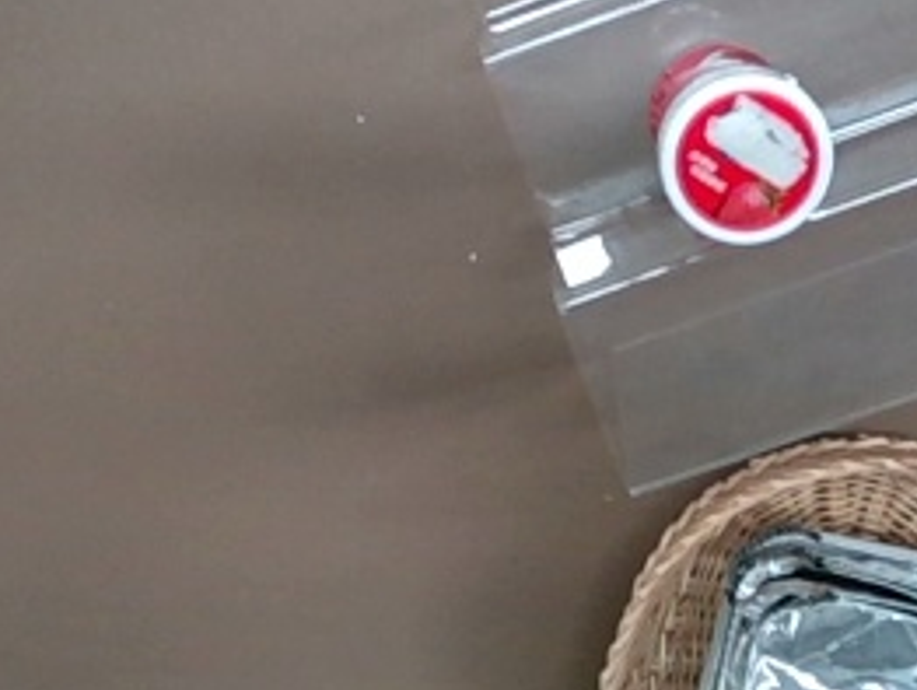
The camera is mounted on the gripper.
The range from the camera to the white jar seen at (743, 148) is 0.414 meters.
